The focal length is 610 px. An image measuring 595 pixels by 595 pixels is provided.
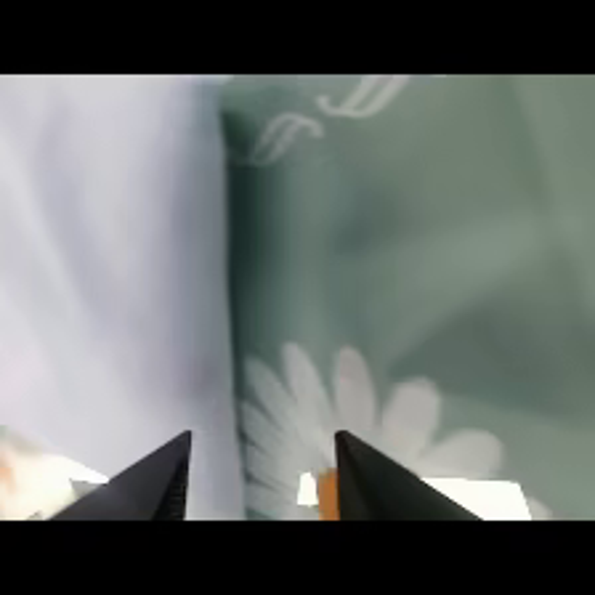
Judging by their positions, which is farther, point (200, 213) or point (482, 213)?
point (200, 213)

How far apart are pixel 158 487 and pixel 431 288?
0.08m

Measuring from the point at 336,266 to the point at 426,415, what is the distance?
4.7 centimetres

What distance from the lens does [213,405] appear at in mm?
237

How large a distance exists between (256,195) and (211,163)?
0.75 inches

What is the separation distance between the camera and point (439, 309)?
0.15 metres

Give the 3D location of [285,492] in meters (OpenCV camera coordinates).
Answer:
(0.010, 0.061, 0.228)

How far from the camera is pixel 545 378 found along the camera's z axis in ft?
0.45

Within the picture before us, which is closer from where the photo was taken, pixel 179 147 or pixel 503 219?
pixel 503 219

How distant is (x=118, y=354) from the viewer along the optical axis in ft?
0.88

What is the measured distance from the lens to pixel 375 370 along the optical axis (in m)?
0.17

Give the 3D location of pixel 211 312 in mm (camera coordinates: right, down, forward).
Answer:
(-17, -6, 213)

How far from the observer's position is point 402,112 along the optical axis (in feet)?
0.44

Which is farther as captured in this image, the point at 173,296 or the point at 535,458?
the point at 173,296

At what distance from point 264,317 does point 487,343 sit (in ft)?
0.24

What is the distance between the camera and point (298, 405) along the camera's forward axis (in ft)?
0.66

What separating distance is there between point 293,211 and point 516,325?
66 mm

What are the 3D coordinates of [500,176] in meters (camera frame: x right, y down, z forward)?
(0.050, -0.032, 0.126)

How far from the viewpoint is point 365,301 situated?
0.16 metres

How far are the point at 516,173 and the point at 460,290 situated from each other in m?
0.03

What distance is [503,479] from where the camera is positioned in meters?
0.16
